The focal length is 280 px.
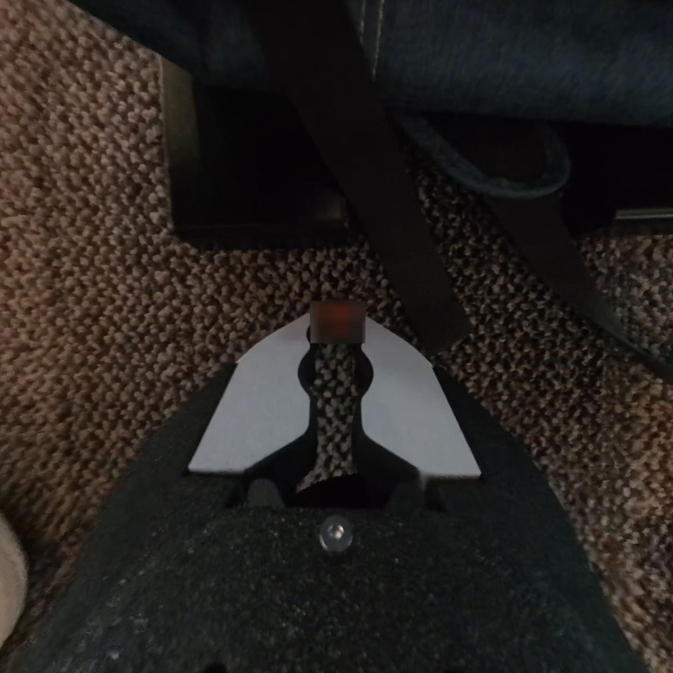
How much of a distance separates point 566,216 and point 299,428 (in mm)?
166

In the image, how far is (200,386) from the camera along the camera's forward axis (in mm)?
152

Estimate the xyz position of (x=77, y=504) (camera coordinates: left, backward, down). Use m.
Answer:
(0.142, -0.155, 0.092)

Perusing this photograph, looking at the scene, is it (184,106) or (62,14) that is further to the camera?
(62,14)

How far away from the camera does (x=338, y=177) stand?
111 mm

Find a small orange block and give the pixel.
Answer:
(337,320)

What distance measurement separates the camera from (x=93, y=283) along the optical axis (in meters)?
0.149

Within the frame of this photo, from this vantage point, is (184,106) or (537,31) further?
(184,106)

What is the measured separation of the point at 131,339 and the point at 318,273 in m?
0.106

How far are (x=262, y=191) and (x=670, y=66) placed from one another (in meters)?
0.144

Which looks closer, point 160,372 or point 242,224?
point 242,224

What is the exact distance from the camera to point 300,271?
15.0cm

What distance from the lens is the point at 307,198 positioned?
121 millimetres

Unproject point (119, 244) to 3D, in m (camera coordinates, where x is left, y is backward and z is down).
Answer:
(0.114, -0.148, -0.049)

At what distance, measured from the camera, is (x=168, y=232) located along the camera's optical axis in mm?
149

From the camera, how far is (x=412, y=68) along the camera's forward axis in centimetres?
9.0

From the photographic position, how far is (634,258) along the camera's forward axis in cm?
14.9

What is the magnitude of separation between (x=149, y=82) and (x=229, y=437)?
185 millimetres
